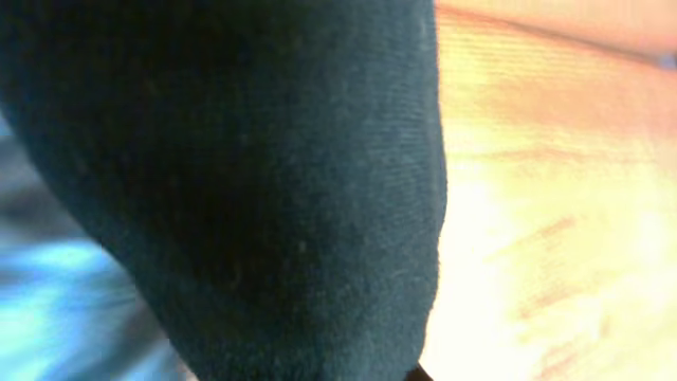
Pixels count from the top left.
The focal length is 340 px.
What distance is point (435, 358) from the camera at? Around 36.1 centimetres.
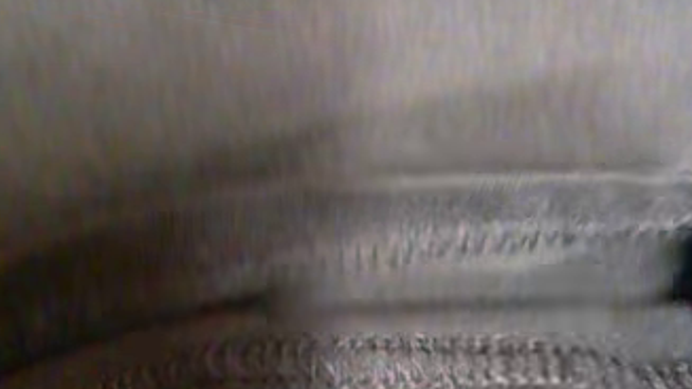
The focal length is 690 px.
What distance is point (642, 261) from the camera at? Around 12.6 centimetres.
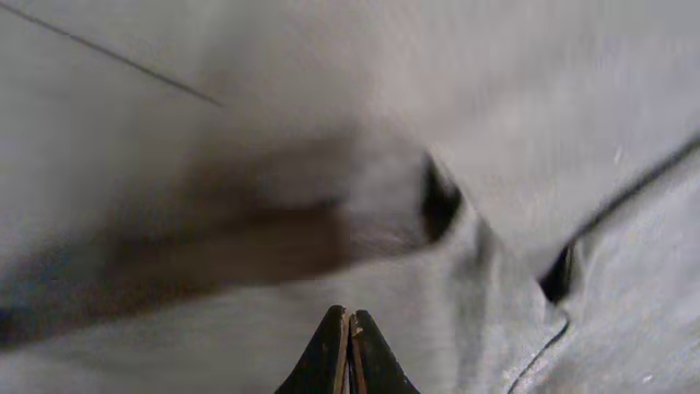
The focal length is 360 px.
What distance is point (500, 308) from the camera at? Around 14.1 centimetres.
